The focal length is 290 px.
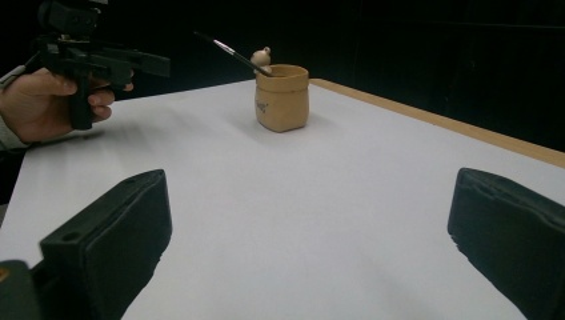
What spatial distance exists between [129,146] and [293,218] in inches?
9.85

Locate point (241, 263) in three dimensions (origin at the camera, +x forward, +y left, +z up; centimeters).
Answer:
(20.5, 2.8, -7.3)

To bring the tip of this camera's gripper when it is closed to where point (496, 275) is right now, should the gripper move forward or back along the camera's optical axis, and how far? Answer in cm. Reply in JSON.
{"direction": "back", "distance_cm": 4.4}

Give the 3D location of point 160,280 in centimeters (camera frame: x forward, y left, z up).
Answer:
(19.3, 8.1, -8.1)

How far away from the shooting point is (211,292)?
18.5 cm

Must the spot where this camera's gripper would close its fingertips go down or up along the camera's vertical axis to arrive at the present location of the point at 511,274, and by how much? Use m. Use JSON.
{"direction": "down", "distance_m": 0.019}

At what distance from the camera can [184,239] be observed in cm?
22.7

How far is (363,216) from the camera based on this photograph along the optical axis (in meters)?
0.248

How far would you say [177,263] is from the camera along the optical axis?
0.675 ft

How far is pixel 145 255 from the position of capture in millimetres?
74

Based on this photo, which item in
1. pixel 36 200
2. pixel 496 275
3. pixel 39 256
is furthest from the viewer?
pixel 36 200

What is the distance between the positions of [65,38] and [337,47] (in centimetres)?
117.6

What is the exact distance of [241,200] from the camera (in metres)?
0.270

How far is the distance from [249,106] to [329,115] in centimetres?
14.3

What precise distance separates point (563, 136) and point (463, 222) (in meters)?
1.849

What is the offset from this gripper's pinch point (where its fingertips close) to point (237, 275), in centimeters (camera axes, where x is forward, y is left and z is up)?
(8.4, 3.9, -7.2)

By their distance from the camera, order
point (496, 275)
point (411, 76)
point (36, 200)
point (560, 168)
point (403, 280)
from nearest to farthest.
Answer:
1. point (496, 275)
2. point (403, 280)
3. point (36, 200)
4. point (560, 168)
5. point (411, 76)

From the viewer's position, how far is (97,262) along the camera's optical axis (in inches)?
2.27

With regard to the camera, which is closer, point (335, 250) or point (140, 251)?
point (140, 251)

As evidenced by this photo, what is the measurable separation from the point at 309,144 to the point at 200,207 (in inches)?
6.56

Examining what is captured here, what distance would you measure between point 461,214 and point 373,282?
0.134 m

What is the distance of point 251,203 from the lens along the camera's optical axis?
0.876 ft

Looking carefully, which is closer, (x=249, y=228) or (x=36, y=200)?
(x=249, y=228)

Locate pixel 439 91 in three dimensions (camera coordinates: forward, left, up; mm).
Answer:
(1311, -715, 312)

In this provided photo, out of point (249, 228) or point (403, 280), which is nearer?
point (403, 280)

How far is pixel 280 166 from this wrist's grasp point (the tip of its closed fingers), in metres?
0.213

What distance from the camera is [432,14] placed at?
115.6 cm
